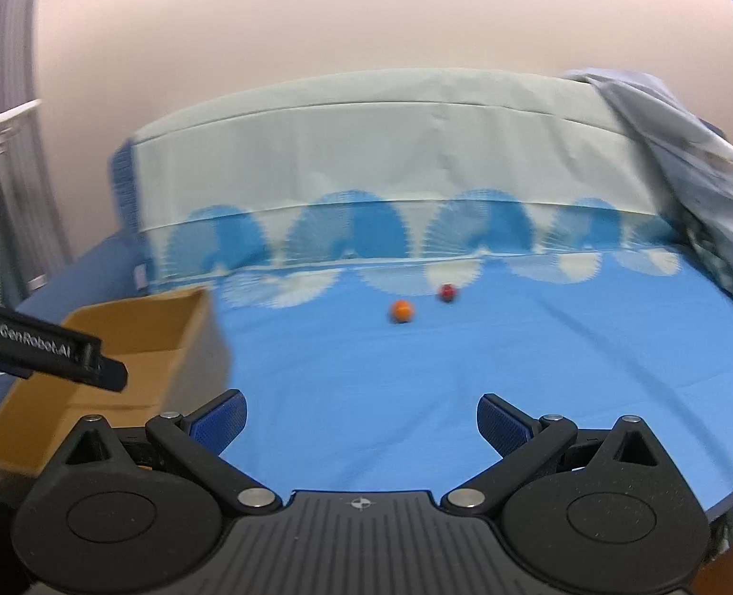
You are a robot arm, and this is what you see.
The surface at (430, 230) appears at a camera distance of 76.2 cm.
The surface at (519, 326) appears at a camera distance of 54.1 cm.
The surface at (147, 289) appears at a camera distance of 73.1 cm.
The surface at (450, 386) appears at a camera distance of 44.6 cm.
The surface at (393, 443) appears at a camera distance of 37.4 cm.
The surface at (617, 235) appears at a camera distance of 76.6 cm.
